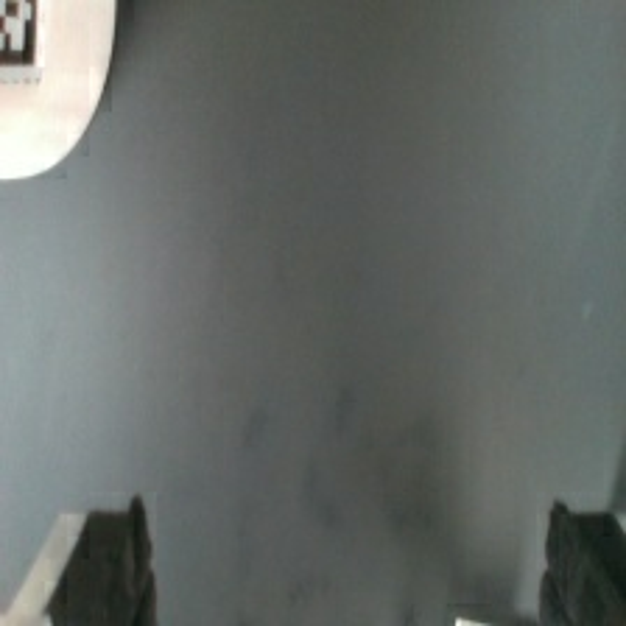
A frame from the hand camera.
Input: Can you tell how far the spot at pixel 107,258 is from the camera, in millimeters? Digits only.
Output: 184
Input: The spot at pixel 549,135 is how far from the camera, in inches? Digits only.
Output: 7.4
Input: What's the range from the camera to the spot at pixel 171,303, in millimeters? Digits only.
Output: 189
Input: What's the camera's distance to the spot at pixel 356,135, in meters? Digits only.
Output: 0.182
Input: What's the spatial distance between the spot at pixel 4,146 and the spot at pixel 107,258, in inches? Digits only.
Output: 1.6
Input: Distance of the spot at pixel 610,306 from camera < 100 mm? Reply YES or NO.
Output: NO
